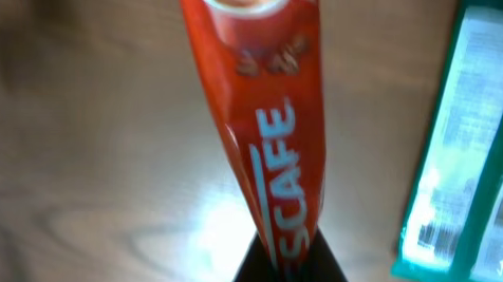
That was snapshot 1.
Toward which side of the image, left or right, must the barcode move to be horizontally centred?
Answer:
left
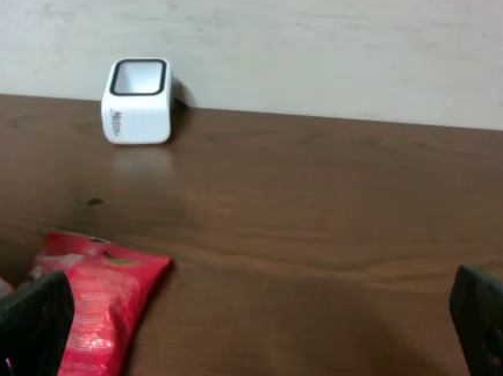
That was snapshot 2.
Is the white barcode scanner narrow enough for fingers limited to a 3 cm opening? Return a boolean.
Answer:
false
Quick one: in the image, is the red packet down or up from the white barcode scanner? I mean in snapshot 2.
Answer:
down
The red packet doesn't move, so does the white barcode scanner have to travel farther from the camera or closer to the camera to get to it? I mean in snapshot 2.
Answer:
closer
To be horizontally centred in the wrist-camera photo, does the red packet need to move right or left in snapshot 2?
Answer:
right
